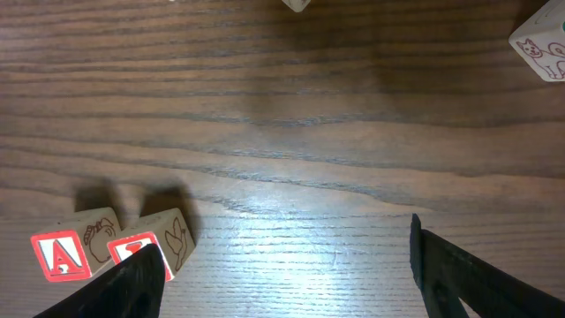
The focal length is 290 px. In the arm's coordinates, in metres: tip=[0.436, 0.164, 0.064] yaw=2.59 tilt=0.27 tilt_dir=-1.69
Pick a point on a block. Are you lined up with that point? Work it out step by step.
Block: pixel (69, 243)
Spot straight below the gripper: (294, 196)
Gap right in the image ≈ -0.120 m
Gap up in the image ≈ -0.023 m
Image right, in the arm's axes = (cos(yaw), sin(yaw)) = (cos(2.59), sin(2.59)) = (-0.852, 0.524)
Image up, in the arm's axes = (-sin(yaw), cos(yaw)) = (-0.524, -0.852)
Move = gap right × image right + gap up × image up = -0.120 × (-0.852, 0.524) + (-0.023) × (-0.524, -0.852) = (0.114, -0.043) m
Goal = tip + move = (0.436, 0.164) + (0.114, -0.043) = (0.550, 0.121) m
Distance to move = √(0.114² + (-0.043)²) = 0.122 m
Lined up (within 0.02 m)? 0.122 ≥ 0.02, so no
